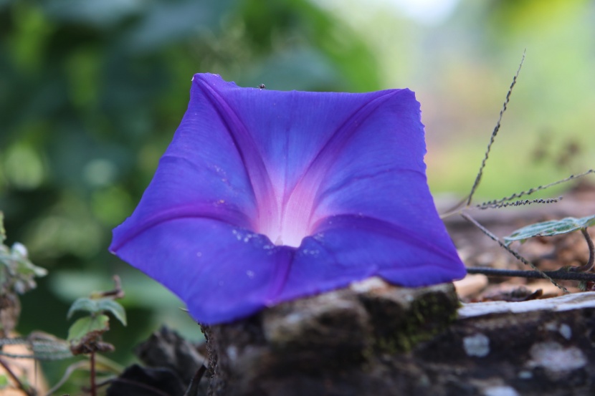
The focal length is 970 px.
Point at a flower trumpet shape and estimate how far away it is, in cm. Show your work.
Pixel: (287, 200)
Endpoints: (115, 228), (425, 182)
Apparent size = sqrt((425 - 115)^2 + (228 - 182)^2) = 313 px
Physical size: about 6.5 cm
Distance from the camera = focal length * physical size / apparent size = 970 * 6.5 / 313 = 20.1 cm
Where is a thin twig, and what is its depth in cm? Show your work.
Pixel: (494, 134)
Endpoints: (467, 205), (524, 51)
Apparent size = sqrt((524 - 467)^2 + (205 - 51)^2) = 164 px
Physical size: about 3.9 cm
Distance from the camera = focal length * physical size / apparent size = 970 * 3.9 / 164 = 23.1 cm
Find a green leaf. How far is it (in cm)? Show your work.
Pixel: (87, 326)
Endpoints: (68, 334), (109, 319)
Apparent size = sqrt((109 - 68)^2 + (334 - 319)^2) = 44 px
Physical size: about 1.0 cm
Distance from the camera = focal length * physical size / apparent size = 970 * 1.0 / 44 = 22.0 cm
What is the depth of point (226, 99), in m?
0.214
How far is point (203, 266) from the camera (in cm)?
18.5
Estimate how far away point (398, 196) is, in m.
0.198
